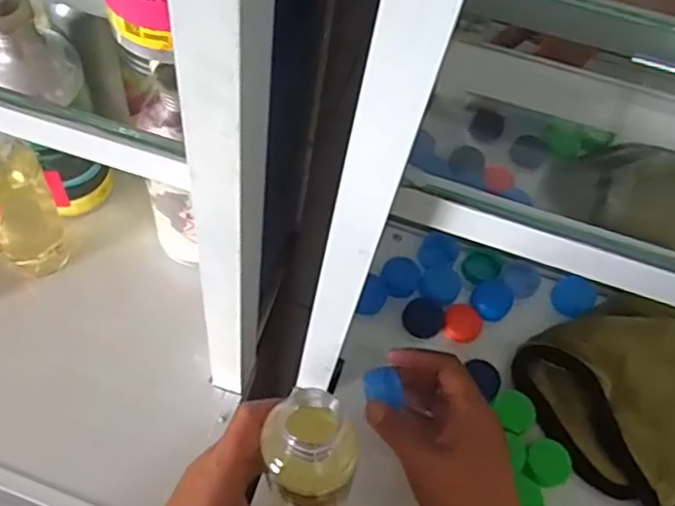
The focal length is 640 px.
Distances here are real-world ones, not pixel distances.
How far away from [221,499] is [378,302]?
0.228m

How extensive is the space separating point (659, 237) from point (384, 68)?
45.6cm

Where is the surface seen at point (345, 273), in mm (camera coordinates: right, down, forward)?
(3, 10, 329)

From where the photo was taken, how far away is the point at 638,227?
591 mm

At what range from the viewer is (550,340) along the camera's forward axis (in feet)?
1.679

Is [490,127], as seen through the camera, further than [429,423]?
Yes

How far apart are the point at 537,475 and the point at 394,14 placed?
14.73 inches

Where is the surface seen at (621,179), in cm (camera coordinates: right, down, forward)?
(24.8, -6.5, 59.4)

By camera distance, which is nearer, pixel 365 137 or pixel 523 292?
pixel 365 137

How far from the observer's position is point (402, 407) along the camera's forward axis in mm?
442

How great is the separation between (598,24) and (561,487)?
564 mm

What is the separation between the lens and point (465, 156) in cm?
60.0

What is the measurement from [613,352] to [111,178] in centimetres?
42.4

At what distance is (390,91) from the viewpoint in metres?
0.220

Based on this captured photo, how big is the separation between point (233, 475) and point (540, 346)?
10.62 inches

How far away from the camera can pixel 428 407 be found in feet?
1.459

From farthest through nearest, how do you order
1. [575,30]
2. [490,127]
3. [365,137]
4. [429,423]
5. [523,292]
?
[575,30] → [490,127] → [523,292] → [429,423] → [365,137]

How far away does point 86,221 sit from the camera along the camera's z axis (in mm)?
527

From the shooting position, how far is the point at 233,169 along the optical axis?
0.798 feet

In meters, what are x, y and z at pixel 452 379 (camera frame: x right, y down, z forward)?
(0.072, 0.081, 0.418)

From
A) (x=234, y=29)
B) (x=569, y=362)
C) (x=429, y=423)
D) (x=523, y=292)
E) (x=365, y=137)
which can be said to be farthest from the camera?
(x=523, y=292)

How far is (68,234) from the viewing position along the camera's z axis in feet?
1.692
